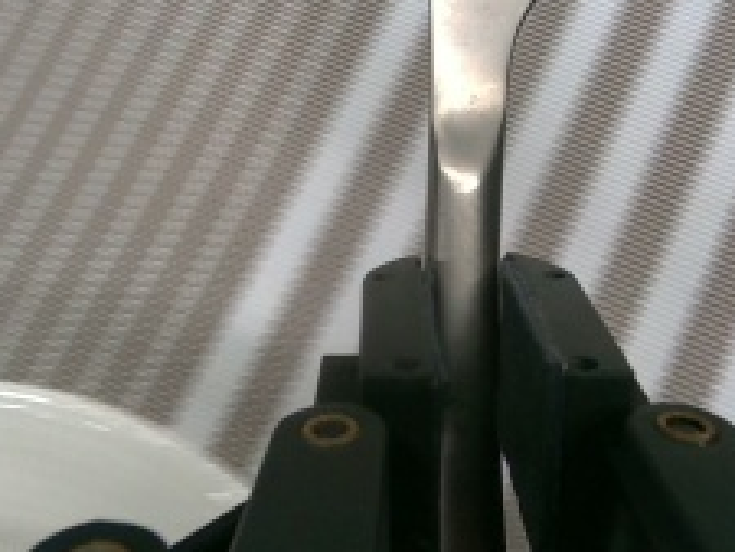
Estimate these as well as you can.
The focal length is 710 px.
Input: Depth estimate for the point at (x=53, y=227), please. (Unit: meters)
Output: 0.192 meters
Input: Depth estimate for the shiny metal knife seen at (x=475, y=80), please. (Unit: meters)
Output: 0.113 meters
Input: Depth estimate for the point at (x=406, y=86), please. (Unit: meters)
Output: 0.187 meters
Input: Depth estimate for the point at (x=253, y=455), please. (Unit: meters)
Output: 0.173 meters
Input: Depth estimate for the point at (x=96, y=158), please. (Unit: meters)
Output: 0.194 meters
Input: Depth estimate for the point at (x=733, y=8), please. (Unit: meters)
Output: 0.180 meters
